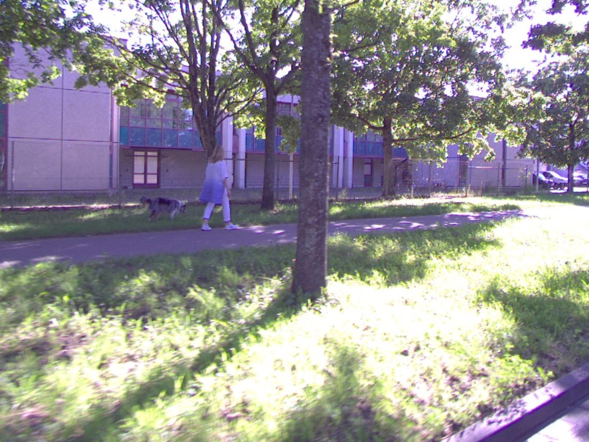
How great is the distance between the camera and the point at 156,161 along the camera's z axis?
124ft

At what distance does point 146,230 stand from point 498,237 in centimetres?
694

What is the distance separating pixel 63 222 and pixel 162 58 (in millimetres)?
11995

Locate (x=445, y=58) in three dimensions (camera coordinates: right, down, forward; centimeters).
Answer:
(549, -571, 2036)

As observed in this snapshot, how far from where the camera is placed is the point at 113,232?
388 inches

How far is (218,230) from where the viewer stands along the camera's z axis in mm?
10841

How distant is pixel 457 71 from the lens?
23.2 metres

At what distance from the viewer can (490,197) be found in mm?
23588

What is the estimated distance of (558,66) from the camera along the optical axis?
39.4 m

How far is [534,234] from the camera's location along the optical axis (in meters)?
12.2

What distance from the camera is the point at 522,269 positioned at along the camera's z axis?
8225 millimetres

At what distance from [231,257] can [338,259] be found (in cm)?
160

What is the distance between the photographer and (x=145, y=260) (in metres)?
7.30

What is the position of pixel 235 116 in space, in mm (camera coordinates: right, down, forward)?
(-2428, -4094, 22288)

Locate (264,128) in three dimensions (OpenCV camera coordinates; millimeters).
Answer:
(-2393, -7052, 43597)

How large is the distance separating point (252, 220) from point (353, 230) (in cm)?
230

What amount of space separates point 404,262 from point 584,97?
33.3 m

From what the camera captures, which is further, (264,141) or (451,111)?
(264,141)

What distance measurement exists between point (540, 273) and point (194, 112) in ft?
45.4

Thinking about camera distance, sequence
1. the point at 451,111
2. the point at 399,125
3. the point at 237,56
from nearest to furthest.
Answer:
1. the point at 237,56
2. the point at 451,111
3. the point at 399,125

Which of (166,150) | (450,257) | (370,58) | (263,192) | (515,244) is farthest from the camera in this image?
(166,150)

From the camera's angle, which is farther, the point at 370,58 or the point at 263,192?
the point at 263,192

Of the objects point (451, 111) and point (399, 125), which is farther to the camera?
point (399, 125)
